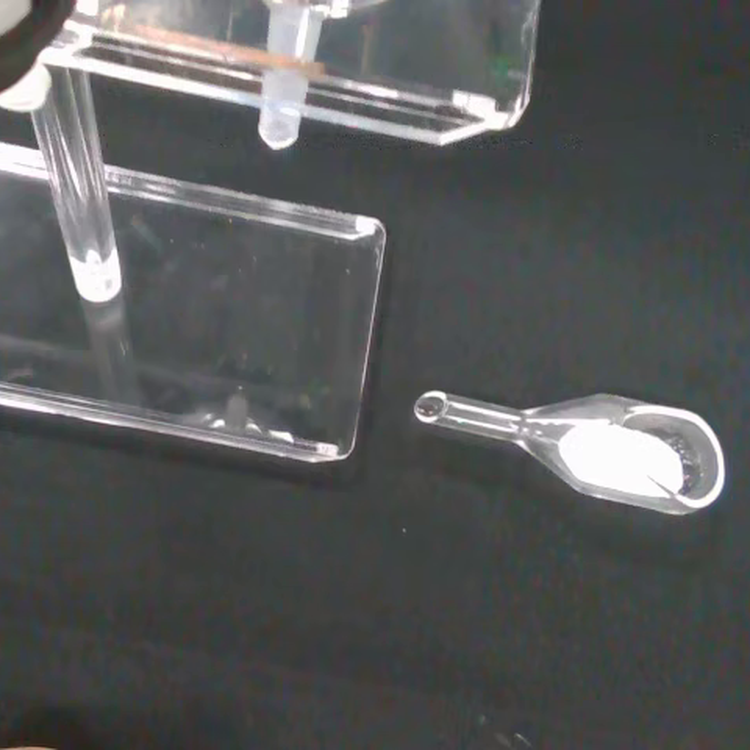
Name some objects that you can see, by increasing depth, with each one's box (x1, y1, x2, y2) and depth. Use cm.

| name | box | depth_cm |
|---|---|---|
| translucent plastic tube | [259, 3, 325, 150] | 16.9 |
| translucent plastic tube | [31, 69, 122, 303] | 24.0 |
| glass weighing funnel | [414, 391, 725, 516] | 33.7 |

